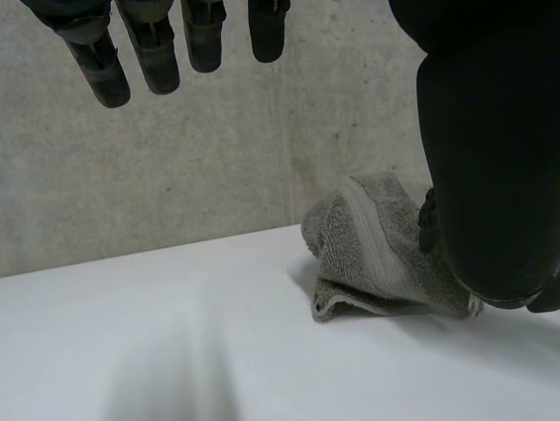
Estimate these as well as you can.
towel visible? Yes
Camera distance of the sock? Not in frame
